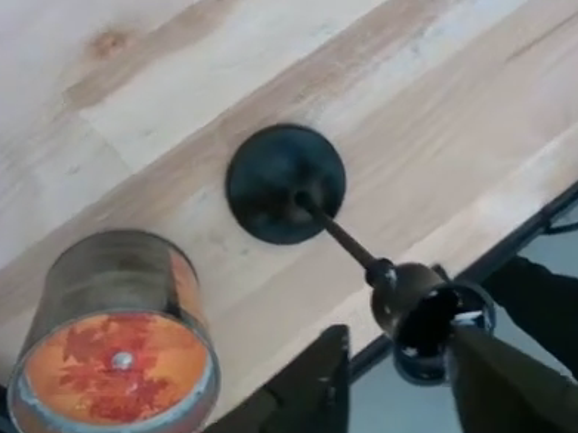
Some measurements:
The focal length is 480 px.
1. Is the orange candle jar at (117, 361) to the gripper's left or to its right?
left
2. Can you tell how far the orange candle jar at (117, 361) is from the camera in centimetres?
20.3 cm
